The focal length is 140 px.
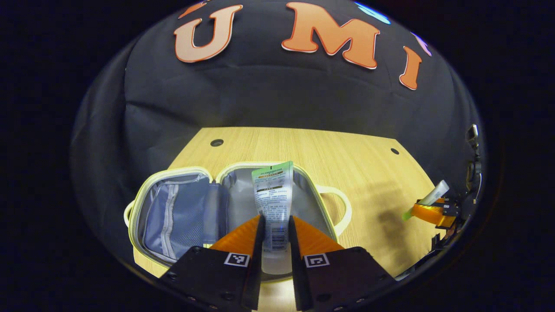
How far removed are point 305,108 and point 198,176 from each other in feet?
1.624

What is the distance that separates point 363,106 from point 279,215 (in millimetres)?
629

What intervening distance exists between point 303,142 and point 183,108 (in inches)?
22.80

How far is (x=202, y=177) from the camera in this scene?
318mm

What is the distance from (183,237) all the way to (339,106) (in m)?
0.714

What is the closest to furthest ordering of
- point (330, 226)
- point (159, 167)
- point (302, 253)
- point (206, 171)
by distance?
1. point (302, 253)
2. point (330, 226)
3. point (206, 171)
4. point (159, 167)

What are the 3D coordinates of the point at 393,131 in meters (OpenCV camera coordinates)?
(0.675, -0.176, 0.584)

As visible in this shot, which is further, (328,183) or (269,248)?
(328,183)

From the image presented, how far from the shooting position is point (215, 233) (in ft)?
0.643

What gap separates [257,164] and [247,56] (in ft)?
1.416

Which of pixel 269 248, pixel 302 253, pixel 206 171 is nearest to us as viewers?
pixel 302 253

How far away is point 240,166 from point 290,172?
231mm

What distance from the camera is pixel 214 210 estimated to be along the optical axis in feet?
0.766

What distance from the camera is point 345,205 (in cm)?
26.0

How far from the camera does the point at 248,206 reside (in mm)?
300

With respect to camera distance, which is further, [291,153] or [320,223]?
[291,153]

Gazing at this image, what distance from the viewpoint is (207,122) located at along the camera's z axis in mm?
589

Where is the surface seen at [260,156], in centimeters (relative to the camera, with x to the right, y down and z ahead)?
(-5.7, -0.6, 46.9)

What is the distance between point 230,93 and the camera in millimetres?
485

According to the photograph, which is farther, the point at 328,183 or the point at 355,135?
the point at 355,135

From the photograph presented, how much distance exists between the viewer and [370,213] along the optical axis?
27.8 cm

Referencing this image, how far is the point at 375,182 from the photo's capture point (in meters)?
0.371

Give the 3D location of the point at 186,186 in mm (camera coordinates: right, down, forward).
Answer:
(-241, 86, 305)
